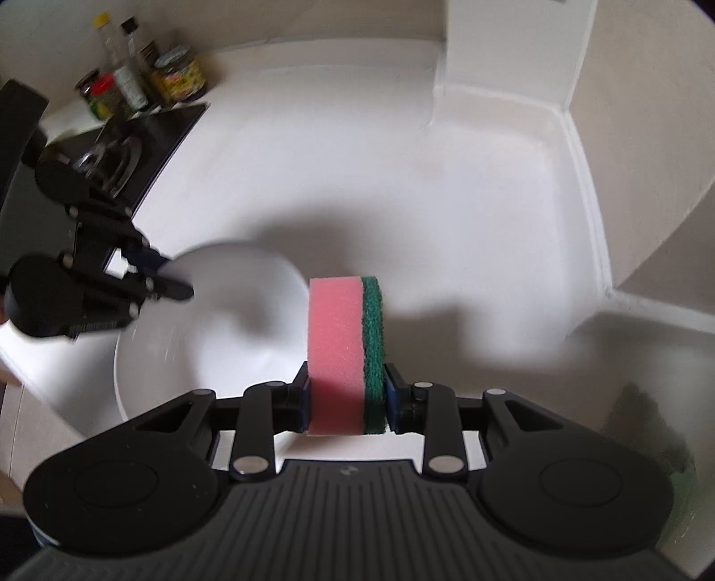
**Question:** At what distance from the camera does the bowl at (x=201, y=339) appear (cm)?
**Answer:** about 24.3 cm

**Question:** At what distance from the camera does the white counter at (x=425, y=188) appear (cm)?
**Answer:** about 30.2 cm

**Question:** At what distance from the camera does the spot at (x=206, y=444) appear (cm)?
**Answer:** about 7.1 cm

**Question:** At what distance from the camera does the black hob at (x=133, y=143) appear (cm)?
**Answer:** about 41.6 cm

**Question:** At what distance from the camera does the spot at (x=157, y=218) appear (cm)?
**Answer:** about 34.6 cm

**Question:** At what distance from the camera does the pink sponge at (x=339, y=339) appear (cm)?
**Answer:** about 12.6 cm

